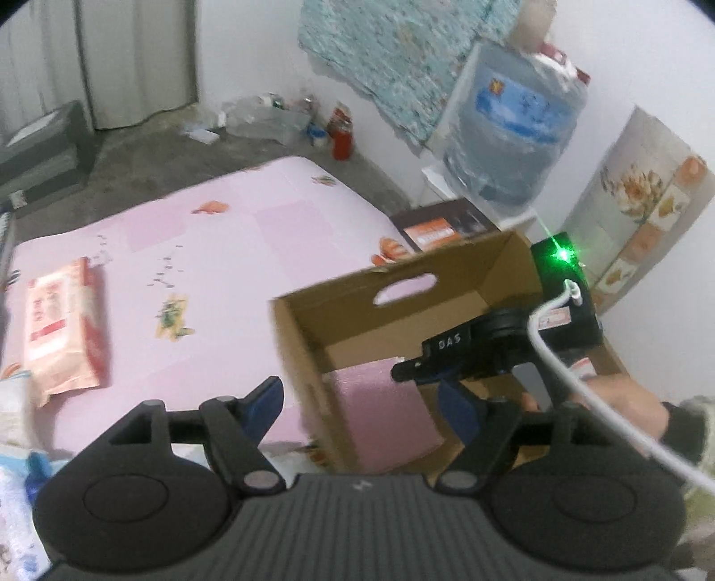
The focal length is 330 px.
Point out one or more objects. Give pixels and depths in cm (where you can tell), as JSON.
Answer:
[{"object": "orange-red soft pack", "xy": [63, 326]}, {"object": "pink bed sheet", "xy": [224, 250], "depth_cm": 42.6}, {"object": "open cardboard box", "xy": [313, 340]}, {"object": "large water bottle", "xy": [514, 130]}, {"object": "green light", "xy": [564, 255]}]

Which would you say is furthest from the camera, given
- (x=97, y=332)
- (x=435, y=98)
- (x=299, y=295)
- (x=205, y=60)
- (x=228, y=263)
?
(x=205, y=60)

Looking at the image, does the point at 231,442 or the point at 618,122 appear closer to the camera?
the point at 231,442

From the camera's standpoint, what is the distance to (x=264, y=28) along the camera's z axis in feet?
4.191

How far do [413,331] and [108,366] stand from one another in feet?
1.201

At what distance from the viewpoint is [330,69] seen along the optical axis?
1.363 metres

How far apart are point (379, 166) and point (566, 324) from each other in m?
1.358

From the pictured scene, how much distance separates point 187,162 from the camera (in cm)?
131.5

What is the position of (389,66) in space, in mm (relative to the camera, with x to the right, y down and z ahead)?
(101, -887, 1031)

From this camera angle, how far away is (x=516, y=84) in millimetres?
493

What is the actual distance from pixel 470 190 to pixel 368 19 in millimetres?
932

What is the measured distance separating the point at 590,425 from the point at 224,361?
1.114 ft

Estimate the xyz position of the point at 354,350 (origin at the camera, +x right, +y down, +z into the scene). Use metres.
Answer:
(-0.009, 0.052, 0.358)

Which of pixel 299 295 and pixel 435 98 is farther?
pixel 435 98

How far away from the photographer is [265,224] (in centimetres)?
46.6

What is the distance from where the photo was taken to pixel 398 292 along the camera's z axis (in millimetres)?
353

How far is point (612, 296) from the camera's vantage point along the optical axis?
573mm

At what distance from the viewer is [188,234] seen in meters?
0.435
